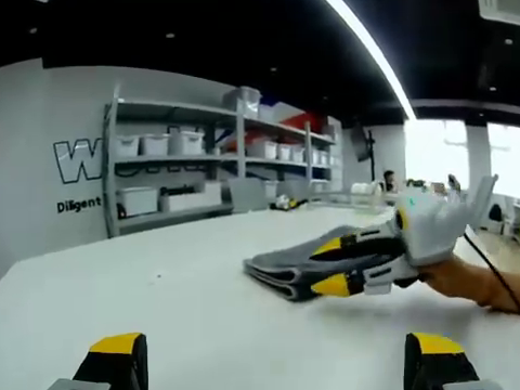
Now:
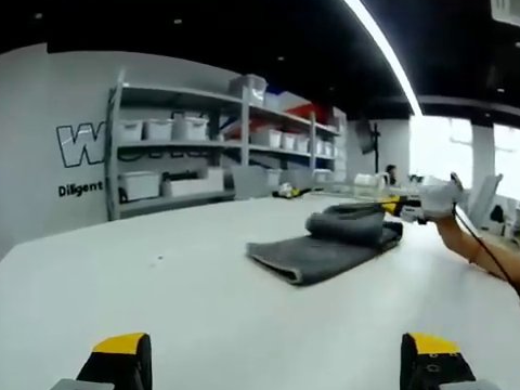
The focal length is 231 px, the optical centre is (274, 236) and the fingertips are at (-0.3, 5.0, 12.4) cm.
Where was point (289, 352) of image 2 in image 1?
[288, 367]
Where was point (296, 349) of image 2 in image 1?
[295, 364]
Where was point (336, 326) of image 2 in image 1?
[335, 341]
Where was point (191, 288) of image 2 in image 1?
[190, 307]
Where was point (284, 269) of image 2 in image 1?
[280, 285]
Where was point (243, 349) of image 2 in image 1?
[242, 365]
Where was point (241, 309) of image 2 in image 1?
[239, 326]
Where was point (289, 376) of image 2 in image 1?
out of view
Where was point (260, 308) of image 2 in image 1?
[258, 325]
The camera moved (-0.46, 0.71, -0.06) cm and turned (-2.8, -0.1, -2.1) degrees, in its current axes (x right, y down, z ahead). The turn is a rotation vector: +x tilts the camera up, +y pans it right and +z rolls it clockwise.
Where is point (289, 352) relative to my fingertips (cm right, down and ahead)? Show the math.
Match in image 1: (288, 367)
Lens distortion: too large to triangulate
Estimated depth ≈ 18.5 cm
Right of the camera ≈ 1.3 cm
Down from the camera ≈ 10.3 cm
From the fingertips = (right, down, depth) − fingertips = (1.3, 10.3, 18.5) − (-0.3, 5.0, 12.4) = (1.6, 5.3, 6.1) cm
Would closing now pinch that exact spot? no
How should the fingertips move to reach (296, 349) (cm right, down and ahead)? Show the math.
Match in image 1: (295, 364)
Lens distortion: too large to triangulate
Estimated depth ≈ 18.9 cm
Right of the camera ≈ 1.9 cm
Down from the camera ≈ 10.2 cm
From the fingertips = (right, down, depth) − fingertips = (1.9, 10.2, 18.9) − (-0.3, 5.0, 12.4) = (2.2, 5.2, 6.5) cm
Would closing now pinch that exact spot? no
